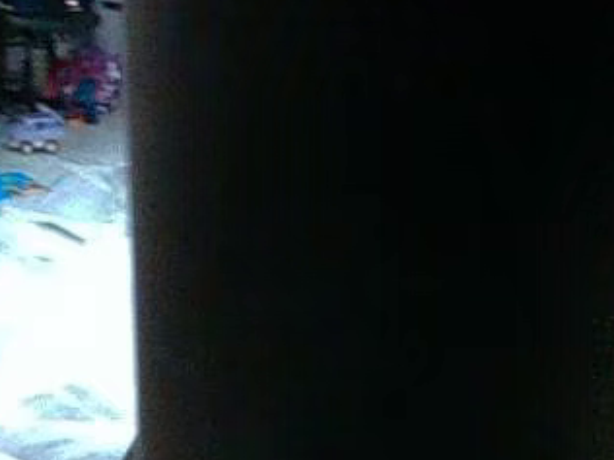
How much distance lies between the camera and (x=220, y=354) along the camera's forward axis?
0.06m

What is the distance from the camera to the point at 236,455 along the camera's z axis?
2.54 inches

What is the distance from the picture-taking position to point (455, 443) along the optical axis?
0.200 feet

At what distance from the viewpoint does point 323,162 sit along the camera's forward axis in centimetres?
5.8

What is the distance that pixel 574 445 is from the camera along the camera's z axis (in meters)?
0.06

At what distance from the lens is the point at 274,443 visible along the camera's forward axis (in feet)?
0.21

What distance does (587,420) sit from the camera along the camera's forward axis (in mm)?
61

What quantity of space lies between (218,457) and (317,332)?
0.049 ft

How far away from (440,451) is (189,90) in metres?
0.03

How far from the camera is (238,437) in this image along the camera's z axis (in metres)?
0.06

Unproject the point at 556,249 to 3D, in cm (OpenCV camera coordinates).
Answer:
(1.7, 0.2, 5.8)

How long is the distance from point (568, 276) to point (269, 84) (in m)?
0.03

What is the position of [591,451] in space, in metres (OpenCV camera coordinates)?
(0.022, 0.017, 0.062)

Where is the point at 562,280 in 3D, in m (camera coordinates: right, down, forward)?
(0.018, 0.004, 0.059)

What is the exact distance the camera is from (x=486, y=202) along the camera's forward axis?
5.8 centimetres
